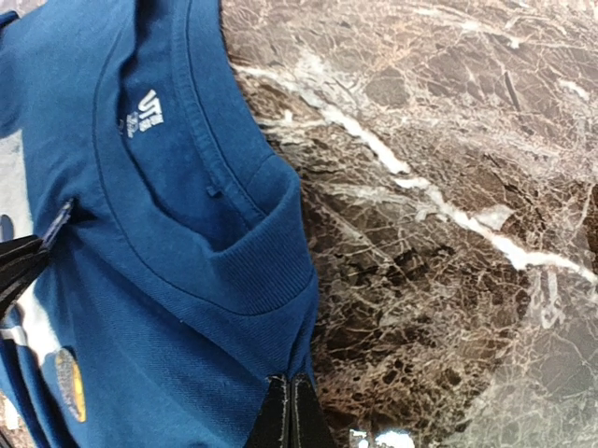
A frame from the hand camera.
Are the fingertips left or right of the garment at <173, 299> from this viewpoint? right
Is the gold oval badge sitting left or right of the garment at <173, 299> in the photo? left
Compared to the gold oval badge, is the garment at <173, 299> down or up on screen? up
